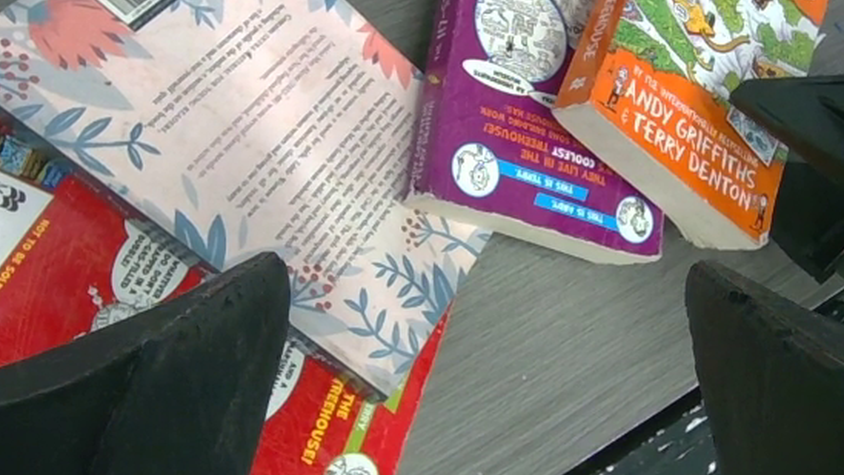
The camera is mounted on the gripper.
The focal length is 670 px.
Question: Tap the orange book @ 711,3 on its left side, camera view. Does the orange book @ 711,3 end up farther or closer, relative to the purple book @ 508,176? Format: JSON
Answer: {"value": "farther"}

Question: A vertical partition drawn in the image halfway between the orange book @ 711,3 and the purple book @ 508,176 splits the picture in two. Which part holds the orange book @ 711,3: left or right? Format: JSON
Answer: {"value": "right"}

Question: If the photo were read like a map with north at the top, which of the orange book @ 711,3 or the purple book @ 508,176 would be further north? Format: JSON
Answer: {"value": "the orange book"}

